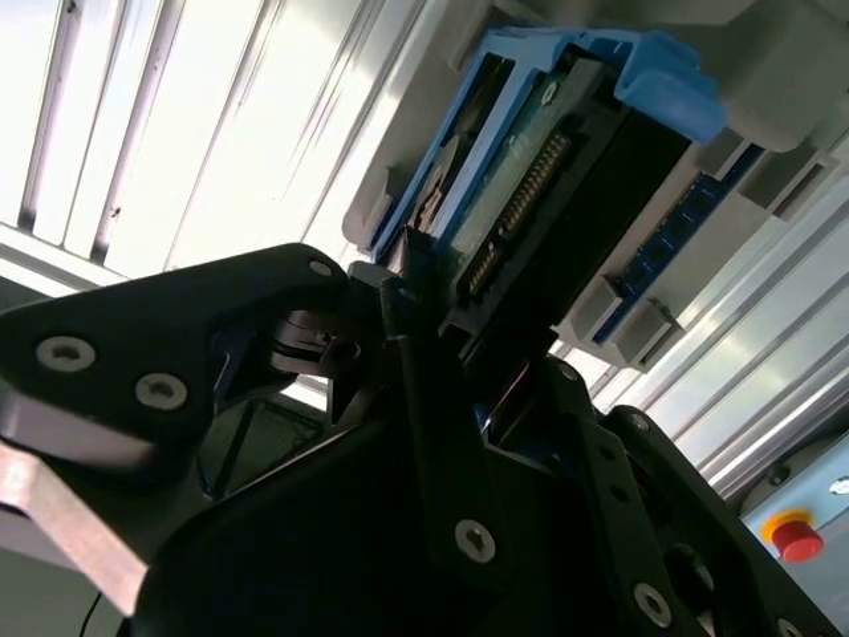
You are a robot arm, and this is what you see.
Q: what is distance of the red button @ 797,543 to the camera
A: Maybe 36.3 cm.
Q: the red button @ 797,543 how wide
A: 2.8 cm or so.
